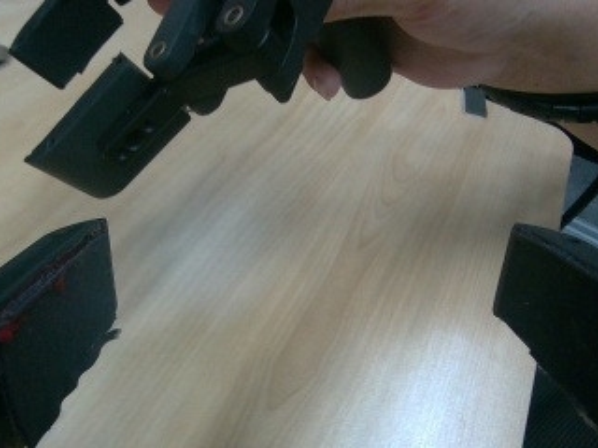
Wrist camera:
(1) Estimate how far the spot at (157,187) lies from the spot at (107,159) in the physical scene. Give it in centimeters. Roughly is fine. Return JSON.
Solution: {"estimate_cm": 20}
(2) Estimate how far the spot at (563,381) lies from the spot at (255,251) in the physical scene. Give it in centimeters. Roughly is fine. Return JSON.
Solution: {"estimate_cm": 21}
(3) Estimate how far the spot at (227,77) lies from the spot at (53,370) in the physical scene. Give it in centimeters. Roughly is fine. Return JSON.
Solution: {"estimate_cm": 8}
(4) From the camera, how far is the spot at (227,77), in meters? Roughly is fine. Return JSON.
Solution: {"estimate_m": 0.10}
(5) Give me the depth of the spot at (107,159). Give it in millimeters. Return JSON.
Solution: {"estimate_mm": 108}
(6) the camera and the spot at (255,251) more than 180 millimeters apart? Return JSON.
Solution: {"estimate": true}
